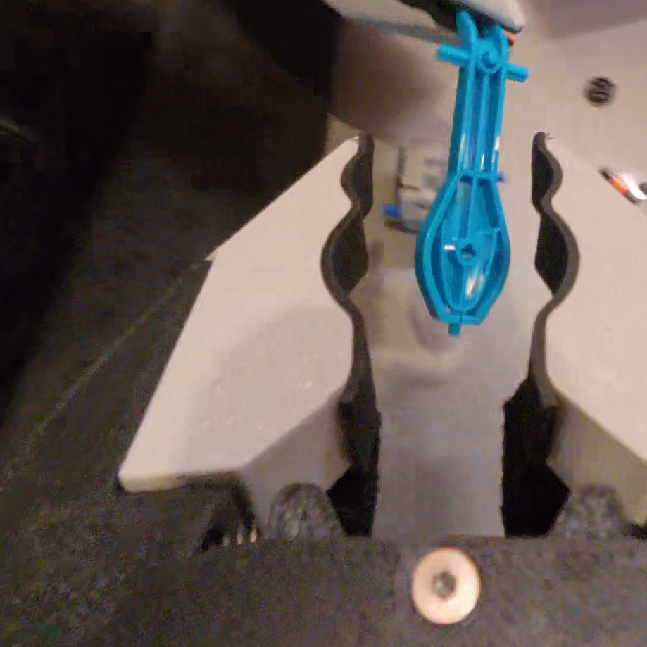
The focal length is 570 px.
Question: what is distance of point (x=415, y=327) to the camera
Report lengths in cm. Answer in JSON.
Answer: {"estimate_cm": 24.2}

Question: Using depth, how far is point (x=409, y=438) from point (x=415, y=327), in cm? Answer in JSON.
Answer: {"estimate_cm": 4.4}

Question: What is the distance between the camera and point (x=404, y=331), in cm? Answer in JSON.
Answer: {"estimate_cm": 24.2}

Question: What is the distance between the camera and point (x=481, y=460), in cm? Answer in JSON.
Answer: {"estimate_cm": 21.7}

